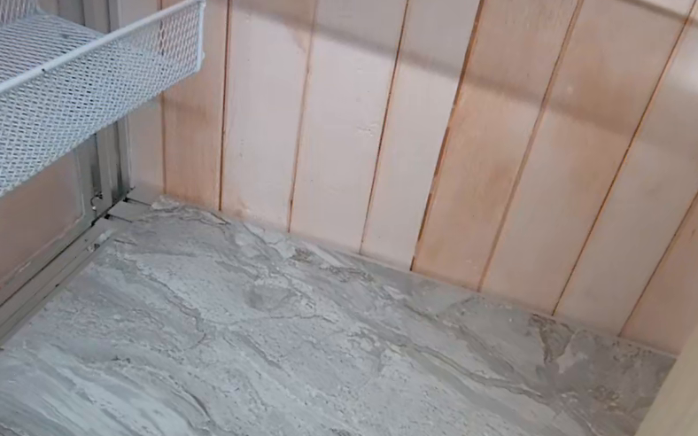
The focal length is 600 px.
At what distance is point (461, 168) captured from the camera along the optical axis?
50.2cm

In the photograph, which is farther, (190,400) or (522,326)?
(522,326)

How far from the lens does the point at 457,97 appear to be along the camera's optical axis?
1.576ft

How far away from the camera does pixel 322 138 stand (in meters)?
0.522

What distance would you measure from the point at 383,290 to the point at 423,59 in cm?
17.0

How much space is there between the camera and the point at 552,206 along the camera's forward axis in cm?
49.5

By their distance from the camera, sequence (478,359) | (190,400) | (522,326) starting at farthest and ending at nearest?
(522,326) > (478,359) > (190,400)

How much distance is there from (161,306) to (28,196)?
153 millimetres

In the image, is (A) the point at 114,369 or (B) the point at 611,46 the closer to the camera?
(A) the point at 114,369

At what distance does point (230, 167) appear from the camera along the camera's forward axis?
0.555 metres

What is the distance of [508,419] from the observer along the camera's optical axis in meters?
0.391

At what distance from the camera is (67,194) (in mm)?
529

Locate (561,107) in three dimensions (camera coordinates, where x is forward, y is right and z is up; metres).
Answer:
(0.465, 0.164, 0.076)

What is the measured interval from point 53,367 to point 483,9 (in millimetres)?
368

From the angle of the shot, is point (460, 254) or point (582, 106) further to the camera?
point (460, 254)

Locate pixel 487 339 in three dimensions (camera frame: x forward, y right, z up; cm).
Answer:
(45.6, 11.0, -9.1)

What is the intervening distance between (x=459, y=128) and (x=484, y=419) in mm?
219

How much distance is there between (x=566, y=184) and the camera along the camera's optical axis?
485 mm

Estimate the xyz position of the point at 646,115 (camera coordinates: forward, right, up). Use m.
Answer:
(0.453, 0.226, 0.070)

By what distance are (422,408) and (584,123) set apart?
0.796 ft

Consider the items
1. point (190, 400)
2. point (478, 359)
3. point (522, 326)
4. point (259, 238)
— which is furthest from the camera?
point (259, 238)

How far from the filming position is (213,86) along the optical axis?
20.82 inches

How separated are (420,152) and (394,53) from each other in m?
0.075
